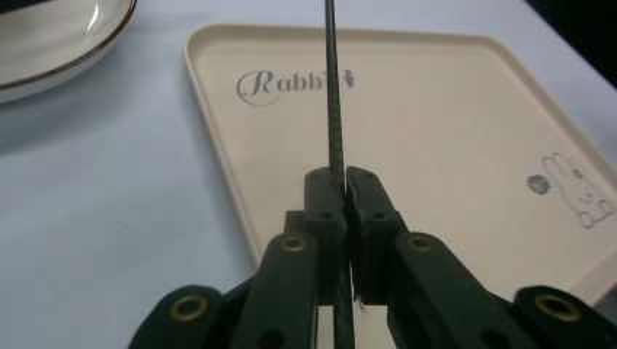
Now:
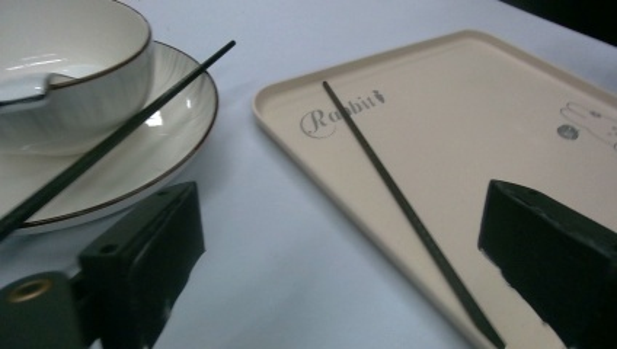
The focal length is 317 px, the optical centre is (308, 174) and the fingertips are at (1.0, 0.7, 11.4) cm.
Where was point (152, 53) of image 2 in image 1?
out of view
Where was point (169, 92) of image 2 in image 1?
out of view
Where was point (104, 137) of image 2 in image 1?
out of view
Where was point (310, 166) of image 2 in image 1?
[219, 133]
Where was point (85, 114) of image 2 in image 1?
out of view
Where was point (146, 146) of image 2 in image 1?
[26, 45]
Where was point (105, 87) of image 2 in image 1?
out of view
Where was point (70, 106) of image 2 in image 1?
out of view
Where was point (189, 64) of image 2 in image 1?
out of view
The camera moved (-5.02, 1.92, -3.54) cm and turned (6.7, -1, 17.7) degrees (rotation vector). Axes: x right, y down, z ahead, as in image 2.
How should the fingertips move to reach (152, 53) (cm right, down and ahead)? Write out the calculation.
Same point in image 1: out of view, so can't triangulate
Estimated depth ~ 18.1 cm
Right of the camera = (x - centre x) * depth / focal length = (152 - 308) * 18.1 / 317 = -8.9 cm
Down from the camera = (y - centre y) * depth / focal length = (53 - 174) * 18.1 / 317 = -6.9 cm
Offset = (right, down, depth) - fingertips = (-8.9, -6.9, 18.1) - (1.0, 0.7, 11.4) = (-9.9, -7.6, 6.7) cm
Between the fingers? no
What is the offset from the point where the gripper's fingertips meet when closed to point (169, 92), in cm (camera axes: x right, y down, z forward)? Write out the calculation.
Same point in image 1: out of view, so can't triangulate
Estimated depth ~ 20.2 cm
Right of the camera = (x - centre x) * depth / focal length = (169 - 308) * 20.2 / 317 = -8.9 cm
Down from the camera = (y - centre y) * depth / focal length = (92 - 174) * 20.2 / 317 = -5.2 cm
Offset = (right, down, depth) - fingertips = (-8.9, -5.2, 20.2) - (1.0, 0.7, 11.4) = (-9.9, -5.9, 8.8) cm
Between the fingers? no
